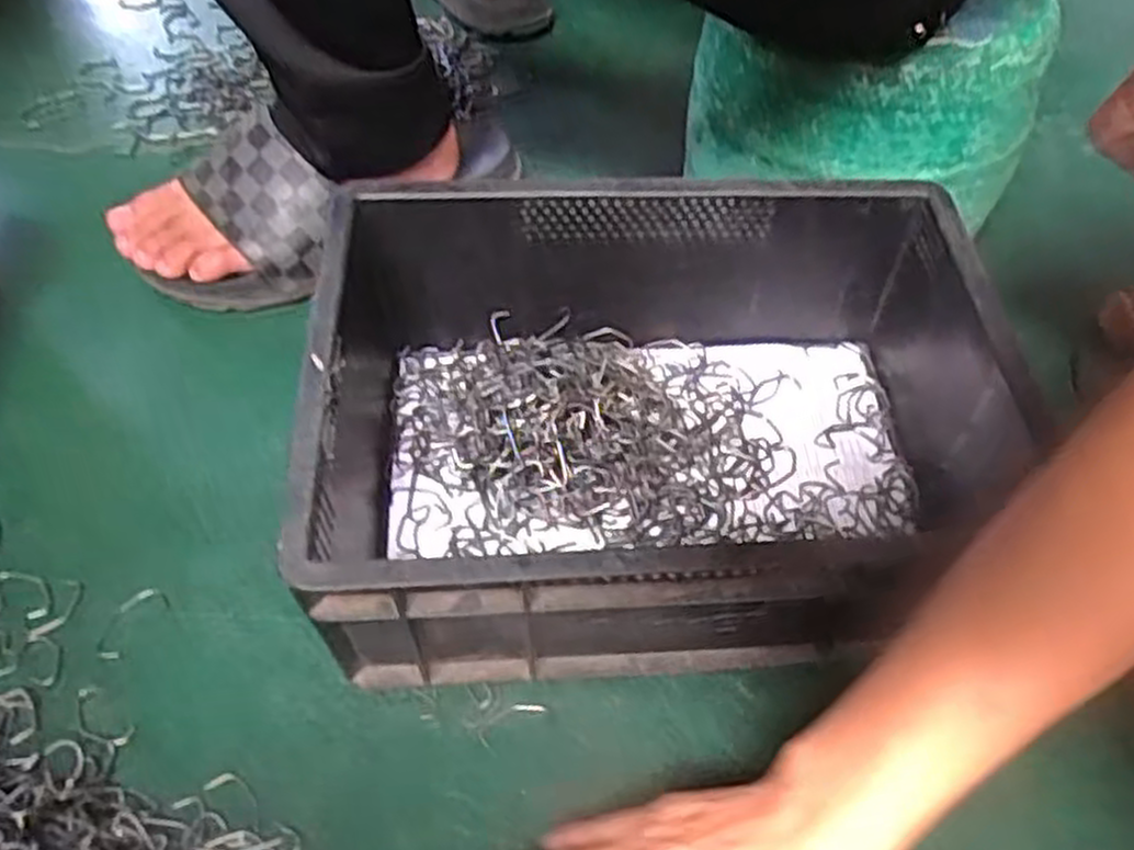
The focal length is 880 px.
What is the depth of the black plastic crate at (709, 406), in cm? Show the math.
Edge pixels: (290, 454), (1046, 420)
True size ≈ 40.0 cm
Size in pixels = √((1046 − 290)² + (454 − 420)²) = 757 px
Depth = focal length × true size ÷ size in pixels = 880 × 40.0 ÷ 757 = 46.5 cm
